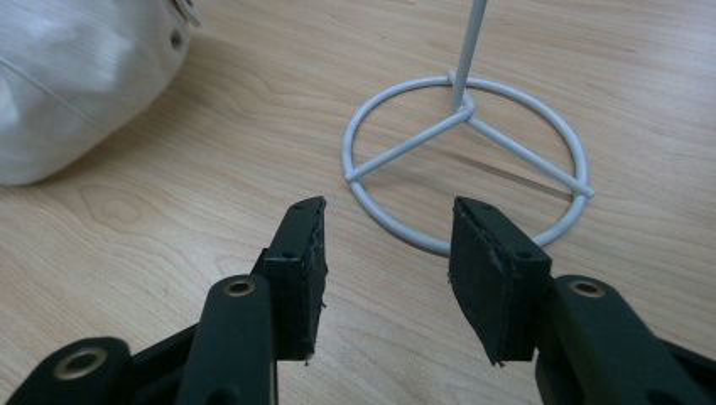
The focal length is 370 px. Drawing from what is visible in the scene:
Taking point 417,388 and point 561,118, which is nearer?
point 417,388

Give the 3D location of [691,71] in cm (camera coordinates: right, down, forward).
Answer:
(23.2, -9.0, 25.3)

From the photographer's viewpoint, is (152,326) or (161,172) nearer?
(152,326)

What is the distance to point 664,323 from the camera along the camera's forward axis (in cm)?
15.1

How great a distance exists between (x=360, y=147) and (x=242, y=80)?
0.109m

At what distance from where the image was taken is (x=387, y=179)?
0.200 meters

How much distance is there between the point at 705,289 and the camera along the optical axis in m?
0.160

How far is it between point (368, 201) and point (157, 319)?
0.358 ft

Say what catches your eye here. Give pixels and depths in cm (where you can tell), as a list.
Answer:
- white wire rack (463, 161)
- bag (75, 76): 17.1 cm

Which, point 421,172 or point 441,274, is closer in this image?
point 441,274

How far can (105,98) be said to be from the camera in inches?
7.14

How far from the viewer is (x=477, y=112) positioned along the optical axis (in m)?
0.232

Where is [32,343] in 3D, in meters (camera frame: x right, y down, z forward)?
(-0.136, 0.059, 0.153)

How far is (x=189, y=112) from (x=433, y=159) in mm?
159

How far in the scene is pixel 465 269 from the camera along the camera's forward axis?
0.093 meters

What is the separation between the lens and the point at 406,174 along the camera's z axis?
202 millimetres

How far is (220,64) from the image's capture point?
27.1 centimetres

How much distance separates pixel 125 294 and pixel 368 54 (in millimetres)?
218
